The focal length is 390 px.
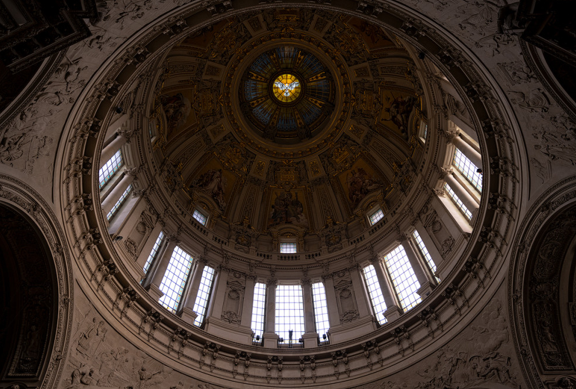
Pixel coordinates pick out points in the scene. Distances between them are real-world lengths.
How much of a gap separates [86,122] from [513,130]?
16.0 m

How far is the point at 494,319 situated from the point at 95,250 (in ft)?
55.9

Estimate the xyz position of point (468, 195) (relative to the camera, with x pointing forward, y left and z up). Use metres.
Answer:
(20.92, -9.65, -0.06)

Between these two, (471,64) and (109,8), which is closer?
(109,8)

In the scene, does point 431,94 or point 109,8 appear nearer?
point 109,8

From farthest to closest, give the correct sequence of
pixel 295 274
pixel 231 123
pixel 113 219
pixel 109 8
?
pixel 231 123 → pixel 295 274 → pixel 113 219 → pixel 109 8

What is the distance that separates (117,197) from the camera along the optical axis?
21235 millimetres

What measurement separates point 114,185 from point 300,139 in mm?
19836

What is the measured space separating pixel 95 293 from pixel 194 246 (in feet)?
33.4

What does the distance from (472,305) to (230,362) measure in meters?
12.0

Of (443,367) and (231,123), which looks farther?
(231,123)

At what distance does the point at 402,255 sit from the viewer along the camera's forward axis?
25.0 meters

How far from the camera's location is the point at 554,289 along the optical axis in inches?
592

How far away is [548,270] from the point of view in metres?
14.9

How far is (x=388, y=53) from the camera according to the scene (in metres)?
28.2

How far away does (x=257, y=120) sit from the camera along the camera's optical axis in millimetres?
37391

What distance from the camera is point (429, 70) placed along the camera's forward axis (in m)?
22.5

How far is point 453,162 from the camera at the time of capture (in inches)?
926

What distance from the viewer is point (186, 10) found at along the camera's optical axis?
44.2ft

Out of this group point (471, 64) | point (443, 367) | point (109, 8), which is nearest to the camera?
point (109, 8)

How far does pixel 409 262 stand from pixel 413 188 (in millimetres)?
5362

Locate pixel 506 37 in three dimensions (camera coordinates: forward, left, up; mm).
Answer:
(11403, -6379, 4584)

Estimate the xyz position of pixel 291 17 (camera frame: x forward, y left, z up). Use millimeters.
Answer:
(31250, -308, 14117)
